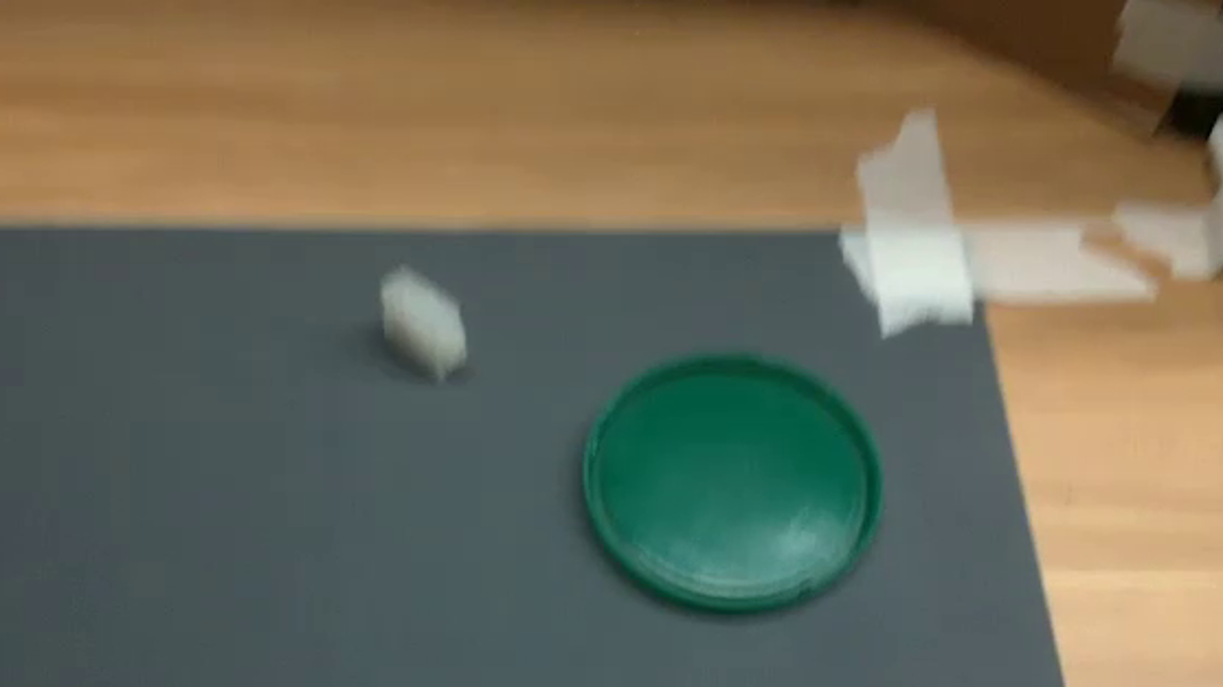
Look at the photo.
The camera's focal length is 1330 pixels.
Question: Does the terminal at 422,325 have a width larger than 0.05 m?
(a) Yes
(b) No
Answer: (b) No

